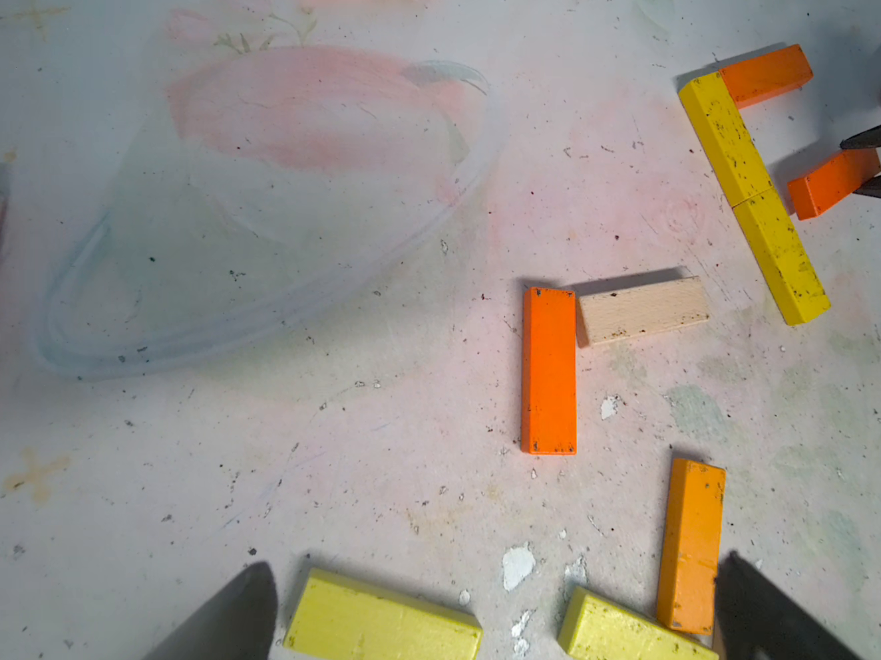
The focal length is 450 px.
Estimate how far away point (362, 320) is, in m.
0.246
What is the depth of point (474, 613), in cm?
23.5
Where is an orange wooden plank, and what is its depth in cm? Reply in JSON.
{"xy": [822, 190], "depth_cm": 31.7}
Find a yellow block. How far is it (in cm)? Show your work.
Pixel: (378, 630)
Edge pixels: (297, 607), (475, 658)
Apparent span = √((475 - 297)² + (658 - 607)²) = 185 px
Real span ≈ 8.7 cm
Distance = focal length × real span / apparent span = 450 × 8.7 / 185 = 21.2 cm
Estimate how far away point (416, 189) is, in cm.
26.6
